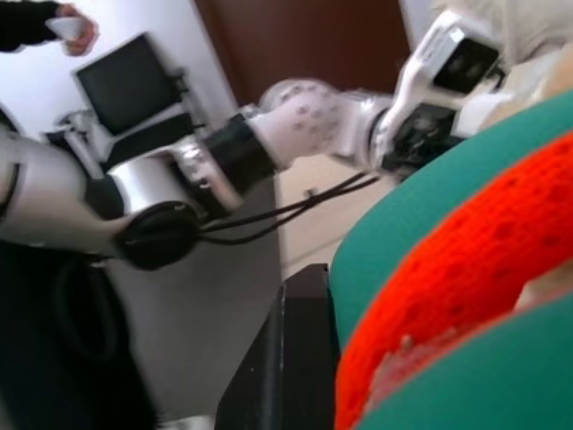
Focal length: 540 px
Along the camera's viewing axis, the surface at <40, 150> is 36 cm out.
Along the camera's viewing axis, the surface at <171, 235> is 39 cm out.
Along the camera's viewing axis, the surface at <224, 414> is 8 cm out.
